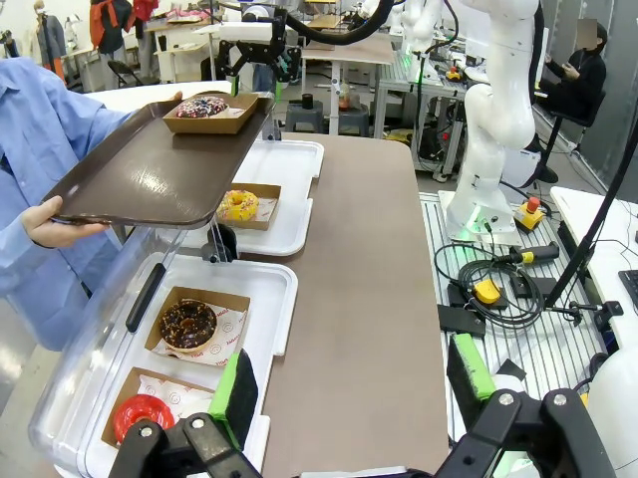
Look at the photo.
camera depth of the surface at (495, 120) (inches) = 28.8
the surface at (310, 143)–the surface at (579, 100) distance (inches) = 96.3
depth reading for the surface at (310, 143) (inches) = 39.0
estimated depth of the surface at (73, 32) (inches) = 120.6
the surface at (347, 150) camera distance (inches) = 40.1
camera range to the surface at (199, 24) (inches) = 121.9
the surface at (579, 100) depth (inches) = 82.4
